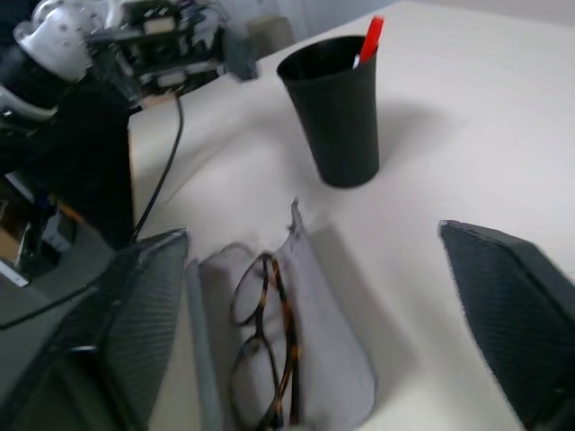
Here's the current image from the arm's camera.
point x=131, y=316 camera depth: 6.3 centimetres
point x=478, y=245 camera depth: 8.2 centimetres
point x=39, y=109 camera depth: 32.5 centimetres
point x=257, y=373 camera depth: 22.6 centimetres
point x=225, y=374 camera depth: 23.2 centimetres
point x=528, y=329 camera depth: 6.5 centimetres
